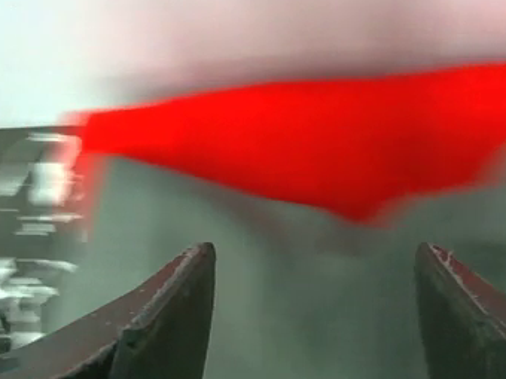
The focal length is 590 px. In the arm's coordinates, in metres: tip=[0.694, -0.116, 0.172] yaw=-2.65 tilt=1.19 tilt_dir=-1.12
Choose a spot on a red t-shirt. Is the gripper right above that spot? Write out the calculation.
Red t-shirt: at (359, 140)
Where the gripper would land: (303, 286)
Gap right in the image ≈ 0.023 m
Gap up in the image ≈ 0.057 m
Image right, in the arm's axes = (cos(yaw), sin(yaw)) = (cos(-2.65), sin(-2.65)) = (-0.882, -0.472)
Image up, in the arm's axes = (-sin(yaw), cos(yaw)) = (0.472, -0.882)
Move = gap right * image right + gap up * image up = 0.023 * (-0.882, -0.472) + 0.057 * (0.472, -0.882) = (0.007, -0.061) m
New position = tip + move = (0.694, -0.116) + (0.007, -0.061) = (0.701, -0.177) m
Length of the move = sqrt(0.007^2 + (-0.061)^2) = 0.061 m
Lined up (within 0.02 m)? 0.061 >= 0.02, so no
